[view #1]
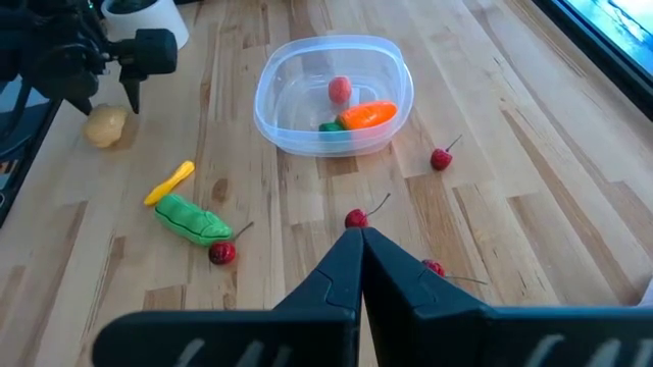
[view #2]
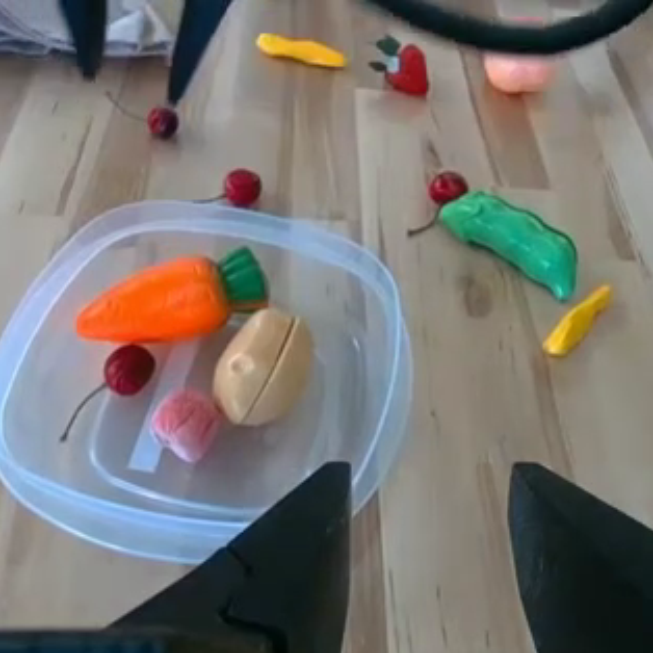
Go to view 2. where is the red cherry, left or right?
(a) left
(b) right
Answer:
a
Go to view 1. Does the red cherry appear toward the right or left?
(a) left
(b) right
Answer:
a
